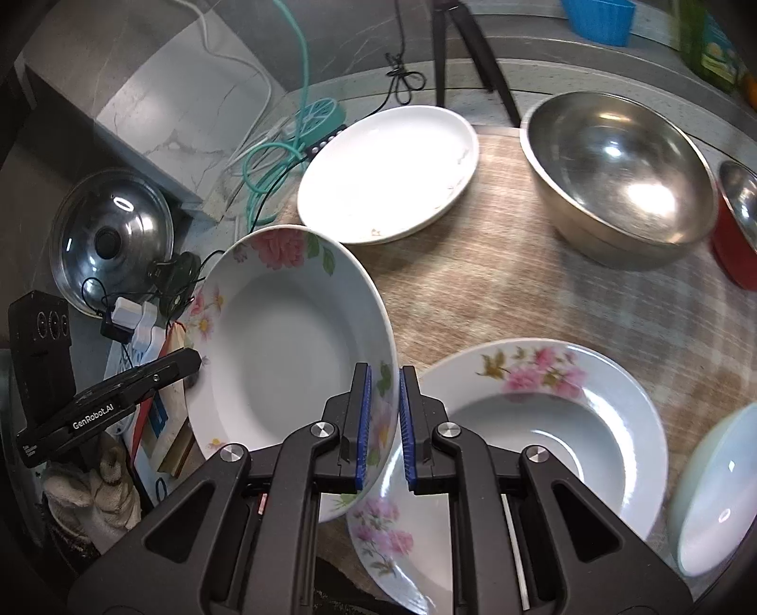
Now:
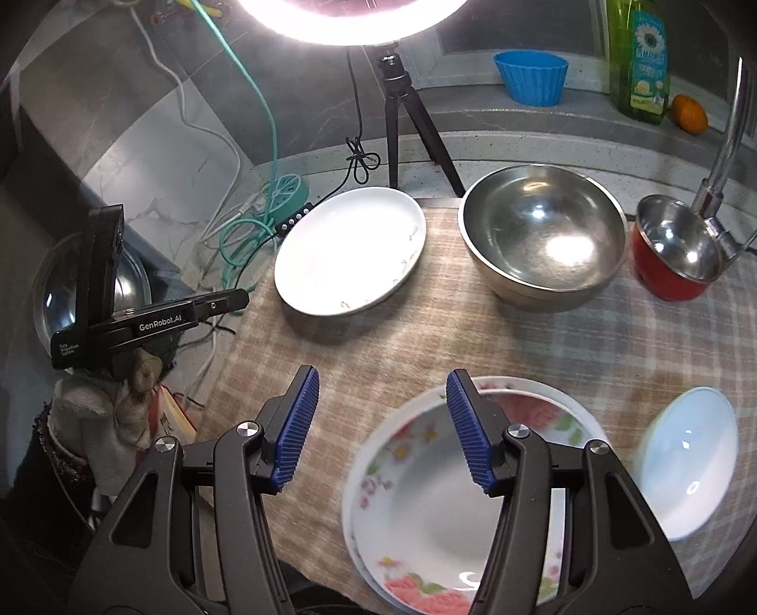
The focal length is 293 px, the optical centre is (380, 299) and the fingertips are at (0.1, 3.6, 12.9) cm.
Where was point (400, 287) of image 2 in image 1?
[443, 215]
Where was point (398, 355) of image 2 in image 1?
[436, 299]
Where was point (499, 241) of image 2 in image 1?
[569, 173]
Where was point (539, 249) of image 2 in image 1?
[609, 192]
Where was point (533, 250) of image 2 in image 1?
[603, 193]
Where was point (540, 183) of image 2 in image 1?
[616, 115]
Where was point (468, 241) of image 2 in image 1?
[535, 163]
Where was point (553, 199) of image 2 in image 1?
[629, 137]
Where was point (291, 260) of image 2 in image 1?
[317, 182]
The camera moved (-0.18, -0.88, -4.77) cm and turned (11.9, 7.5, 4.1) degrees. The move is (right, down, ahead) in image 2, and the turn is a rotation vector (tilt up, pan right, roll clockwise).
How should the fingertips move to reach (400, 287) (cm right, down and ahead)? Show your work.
In image 1: (443, 215)
Lens distortion: too large to triangulate
Depth ≈ 28.9 cm
Right of the camera = (x - centre x) × depth / focal length = (400 - 380) × 28.9 / 293 = 2.0 cm
Down from the camera = (y - centre y) × depth / focal length = (287 - 299) × 28.9 / 293 = -1.2 cm
From the fingertips = (right, down, depth) - fingertips = (2.0, -1.2, 28.9) - (0.1, 3.6, 12.9) = (1.9, -4.8, 16.0) cm
Between the fingers? no
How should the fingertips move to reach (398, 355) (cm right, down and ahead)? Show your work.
In image 1: (436, 299)
Lens distortion: small
Without the rotation = (436, 299) rotated by (-11.9, -7.5, -4.1) degrees = (400, 358)
Parallax in y = 358 - 355 = 3 px, too small to triangulate
Depth ≈ 25.1 cm
Right of the camera = (x - centre x) × depth / focal length = (398 - 380) × 25.1 / 293 = 1.5 cm
Down from the camera = (y - centre y) × depth / focal length = (355 - 299) × 25.1 / 293 = 4.8 cm
From the fingertips = (right, down, depth) - fingertips = (1.5, 4.8, 25.1) - (0.1, 3.6, 12.9) = (1.4, 1.2, 12.2) cm
Between the fingers? no
